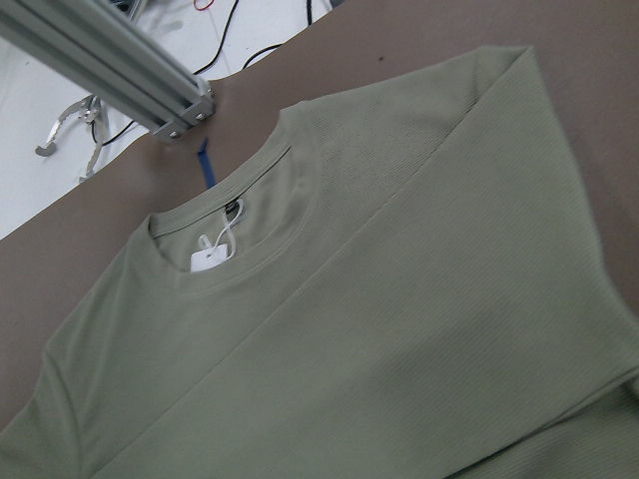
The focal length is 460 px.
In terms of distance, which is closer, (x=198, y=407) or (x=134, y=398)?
(x=198, y=407)

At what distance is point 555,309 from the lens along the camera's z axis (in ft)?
0.923

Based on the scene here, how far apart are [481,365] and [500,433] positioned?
40mm

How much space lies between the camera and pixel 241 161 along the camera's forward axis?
42.4cm

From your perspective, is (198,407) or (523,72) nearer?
(523,72)

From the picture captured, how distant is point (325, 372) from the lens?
1.091ft

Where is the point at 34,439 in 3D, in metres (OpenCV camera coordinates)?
(-0.277, 0.195, 0.444)

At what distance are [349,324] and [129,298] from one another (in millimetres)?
228

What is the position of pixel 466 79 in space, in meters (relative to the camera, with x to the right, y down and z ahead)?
(0.109, -0.119, 0.345)

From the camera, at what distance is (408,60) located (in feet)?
1.235

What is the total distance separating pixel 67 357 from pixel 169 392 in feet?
0.452

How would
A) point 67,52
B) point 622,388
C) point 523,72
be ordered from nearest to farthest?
point 622,388 < point 523,72 < point 67,52

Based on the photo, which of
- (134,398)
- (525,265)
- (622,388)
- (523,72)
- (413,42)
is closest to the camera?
(622,388)

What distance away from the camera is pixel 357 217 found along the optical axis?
1.174ft

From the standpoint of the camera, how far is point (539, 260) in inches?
11.52

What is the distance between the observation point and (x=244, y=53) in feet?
1.987

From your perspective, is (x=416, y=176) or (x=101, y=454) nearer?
(x=416, y=176)

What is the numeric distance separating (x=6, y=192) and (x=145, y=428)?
23.00 inches

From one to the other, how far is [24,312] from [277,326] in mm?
321

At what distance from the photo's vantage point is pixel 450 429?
289 mm

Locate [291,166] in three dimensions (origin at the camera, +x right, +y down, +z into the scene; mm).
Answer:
(-26, -62, 397)

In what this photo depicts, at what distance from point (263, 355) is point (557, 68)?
30.1 cm

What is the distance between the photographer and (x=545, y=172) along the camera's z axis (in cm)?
30.5
